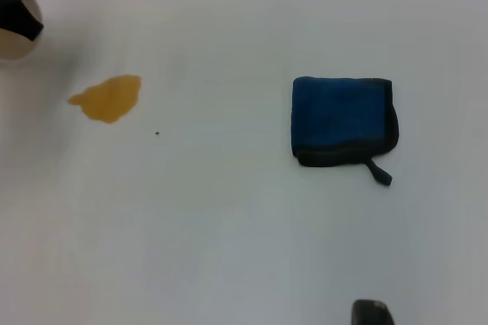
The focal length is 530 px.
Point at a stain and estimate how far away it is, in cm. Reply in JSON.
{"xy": [107, 101], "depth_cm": 61.9}
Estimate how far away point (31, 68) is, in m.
0.647
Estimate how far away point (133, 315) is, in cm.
48.7
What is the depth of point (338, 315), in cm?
48.2
